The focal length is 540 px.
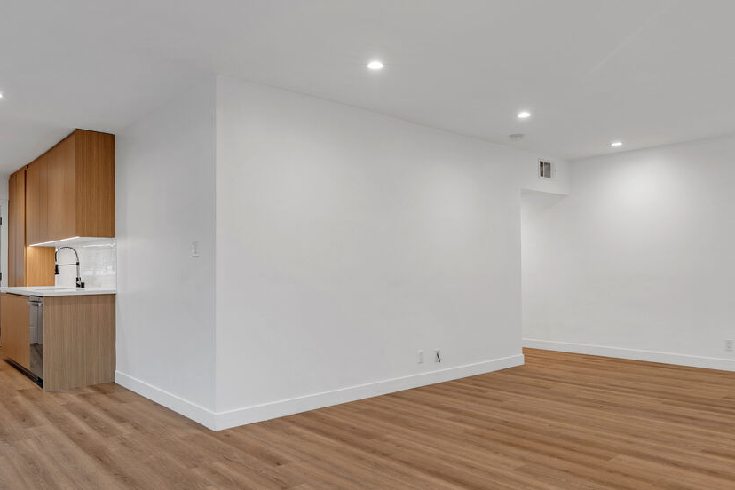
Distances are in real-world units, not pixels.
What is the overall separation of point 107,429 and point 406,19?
3.42 m

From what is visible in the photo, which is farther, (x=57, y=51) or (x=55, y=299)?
(x=55, y=299)

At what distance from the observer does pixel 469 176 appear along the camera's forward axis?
5.87 metres

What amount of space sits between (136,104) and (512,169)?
4.16m

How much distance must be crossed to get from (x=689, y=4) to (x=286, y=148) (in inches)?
112

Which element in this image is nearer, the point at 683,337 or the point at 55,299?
the point at 55,299

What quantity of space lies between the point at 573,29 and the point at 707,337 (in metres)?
4.54

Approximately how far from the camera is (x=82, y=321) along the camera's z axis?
533cm

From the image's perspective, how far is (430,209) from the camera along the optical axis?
5434 mm

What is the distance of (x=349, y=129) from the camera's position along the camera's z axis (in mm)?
4741

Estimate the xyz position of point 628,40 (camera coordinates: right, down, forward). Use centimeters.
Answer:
(166, -130, 340)

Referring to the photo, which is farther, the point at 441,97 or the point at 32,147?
the point at 32,147

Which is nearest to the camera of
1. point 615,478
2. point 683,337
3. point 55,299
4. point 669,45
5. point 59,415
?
point 615,478

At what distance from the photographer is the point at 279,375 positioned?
417 cm

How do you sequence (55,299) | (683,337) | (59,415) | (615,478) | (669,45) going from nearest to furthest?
(615,478)
(669,45)
(59,415)
(55,299)
(683,337)

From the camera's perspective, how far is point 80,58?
362cm

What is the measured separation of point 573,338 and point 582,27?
16.5ft

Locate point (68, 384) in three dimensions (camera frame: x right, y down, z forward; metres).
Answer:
(-2.86, 1.34, 5.18)

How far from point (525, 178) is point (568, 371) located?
236 cm

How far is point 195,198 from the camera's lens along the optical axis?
13.6 ft

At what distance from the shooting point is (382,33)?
10.8 ft

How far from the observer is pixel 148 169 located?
491cm

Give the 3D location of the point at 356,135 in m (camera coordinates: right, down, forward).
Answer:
(-0.10, -0.98, 4.79)
